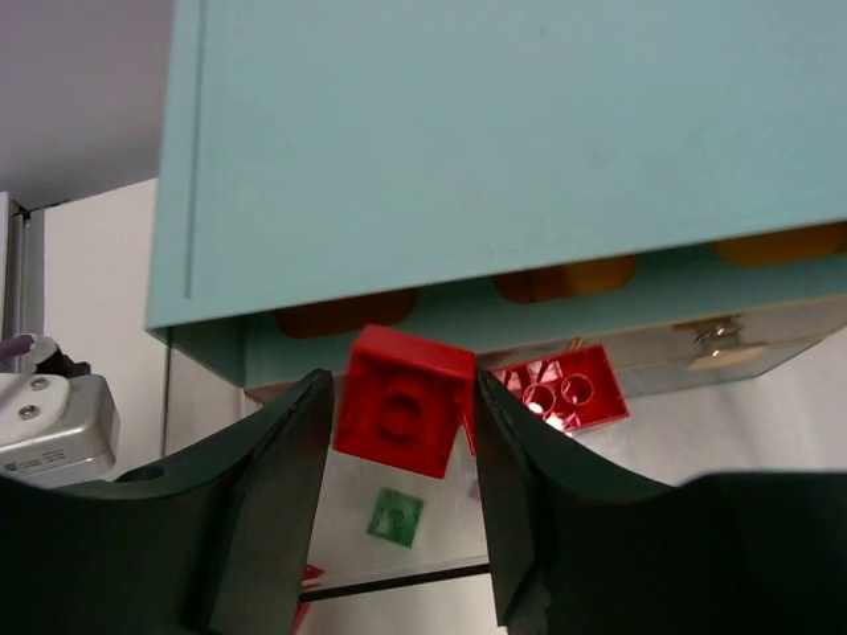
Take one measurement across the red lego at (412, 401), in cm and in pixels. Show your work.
Real span ≈ 3.6 cm
Edges: (394, 466), (429, 341)
Span in pixels = √((429 − 394)² + (466 − 341)²) = 130 px
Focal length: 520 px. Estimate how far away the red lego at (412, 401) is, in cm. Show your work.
Distance = focal length × real span ÷ span in pixels = 520 × 3.6 ÷ 130 = 14.4 cm
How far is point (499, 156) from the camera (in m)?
0.19
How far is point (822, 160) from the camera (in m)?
0.18
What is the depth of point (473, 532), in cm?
35.8
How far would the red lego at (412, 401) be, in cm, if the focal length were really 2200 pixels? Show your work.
Distance = focal length × real span ÷ span in pixels = 2200 × 3.6 ÷ 130 = 60.9 cm
